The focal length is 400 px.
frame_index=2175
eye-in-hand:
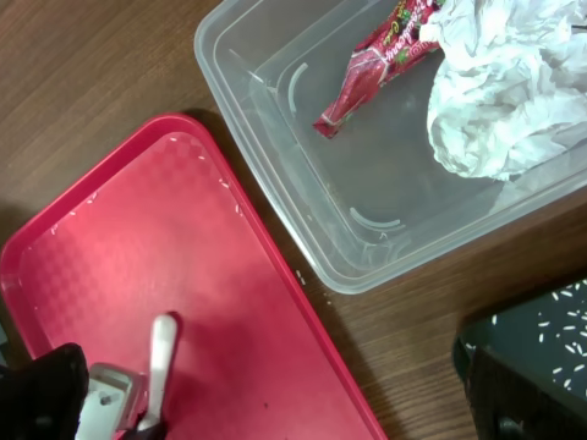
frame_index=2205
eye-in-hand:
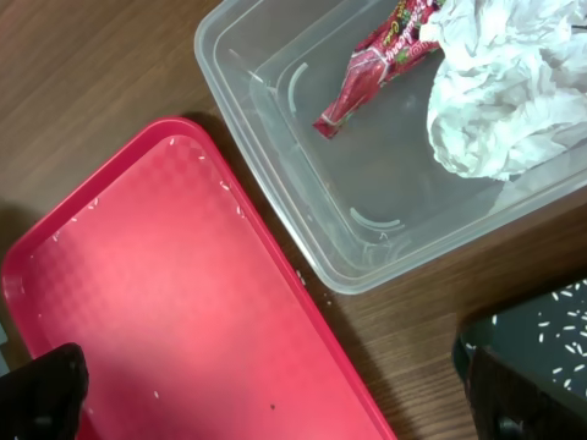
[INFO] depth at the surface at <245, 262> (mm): 345
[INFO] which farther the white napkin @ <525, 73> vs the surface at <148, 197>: surface at <148, 197>
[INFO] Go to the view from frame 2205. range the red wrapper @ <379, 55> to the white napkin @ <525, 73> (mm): 94
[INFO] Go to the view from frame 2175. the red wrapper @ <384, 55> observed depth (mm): 284
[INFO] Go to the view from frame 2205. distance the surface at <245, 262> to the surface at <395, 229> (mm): 130
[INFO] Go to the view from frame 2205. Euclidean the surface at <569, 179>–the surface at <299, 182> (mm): 168
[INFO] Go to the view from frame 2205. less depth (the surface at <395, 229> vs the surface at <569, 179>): surface at <569, 179>
